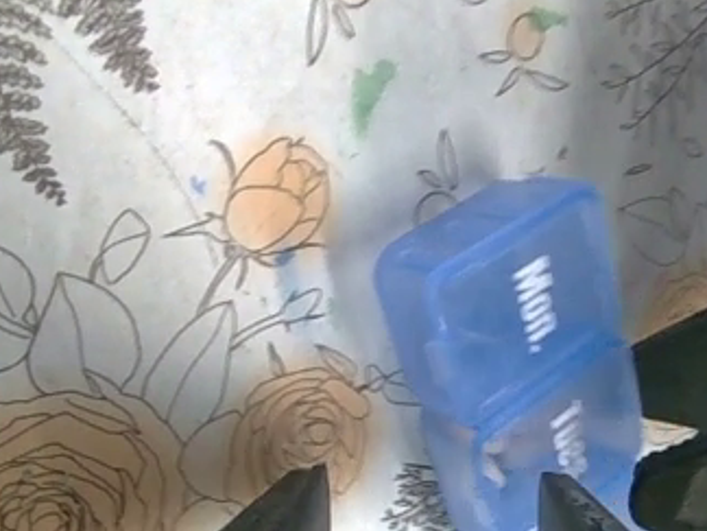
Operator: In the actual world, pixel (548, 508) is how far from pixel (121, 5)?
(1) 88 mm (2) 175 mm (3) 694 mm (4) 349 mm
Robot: 1
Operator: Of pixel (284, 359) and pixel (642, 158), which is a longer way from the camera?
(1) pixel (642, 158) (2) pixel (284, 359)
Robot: 1
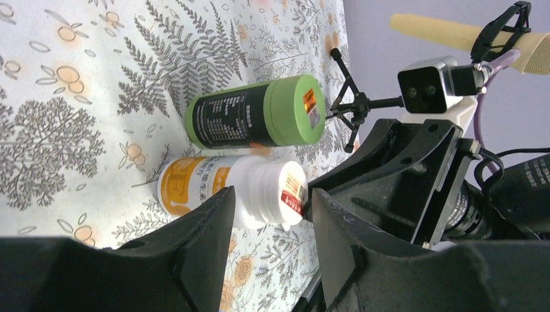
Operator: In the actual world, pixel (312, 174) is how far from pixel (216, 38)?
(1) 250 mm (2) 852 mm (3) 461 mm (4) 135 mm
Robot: 1
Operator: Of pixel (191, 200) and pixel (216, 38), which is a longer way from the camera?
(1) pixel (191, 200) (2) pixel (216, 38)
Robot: 2
